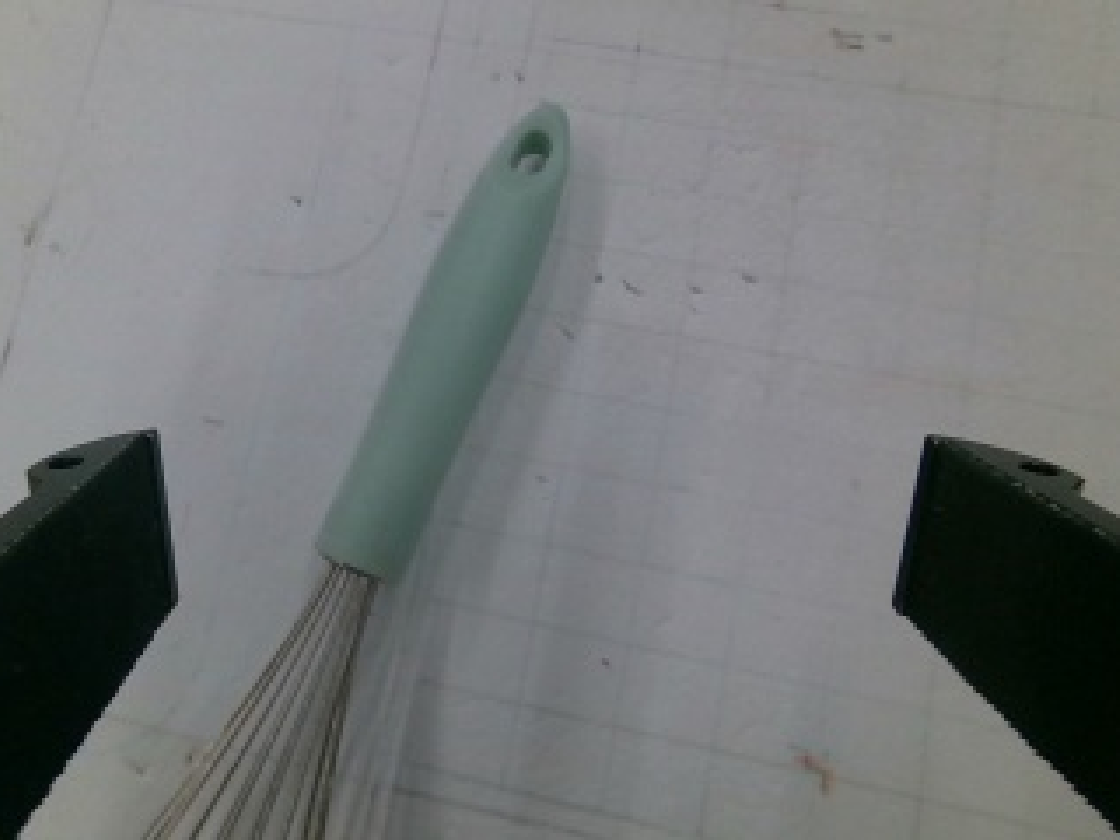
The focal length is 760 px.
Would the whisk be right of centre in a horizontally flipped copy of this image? yes
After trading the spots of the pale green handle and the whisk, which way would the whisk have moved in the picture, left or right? right
